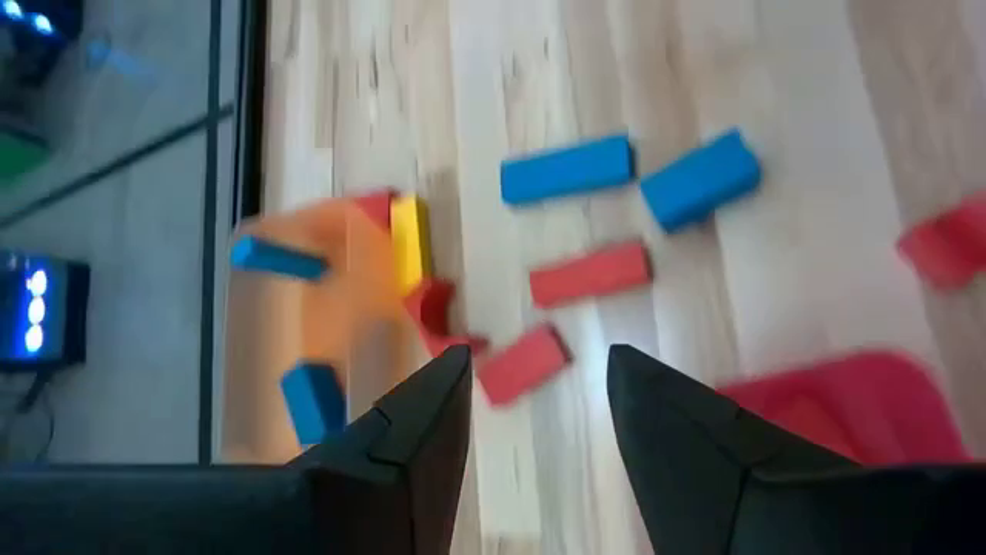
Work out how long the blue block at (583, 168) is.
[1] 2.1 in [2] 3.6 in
2

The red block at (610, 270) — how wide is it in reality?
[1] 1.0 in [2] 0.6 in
1

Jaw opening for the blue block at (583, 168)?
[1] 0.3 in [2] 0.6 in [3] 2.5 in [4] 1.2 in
4

